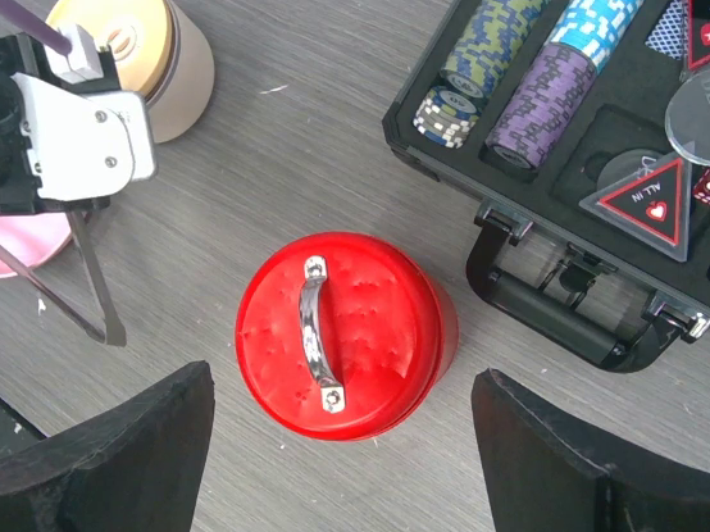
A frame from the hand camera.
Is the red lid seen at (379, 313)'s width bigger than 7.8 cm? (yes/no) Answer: yes
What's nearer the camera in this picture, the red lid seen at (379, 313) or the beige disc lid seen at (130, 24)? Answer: red lid
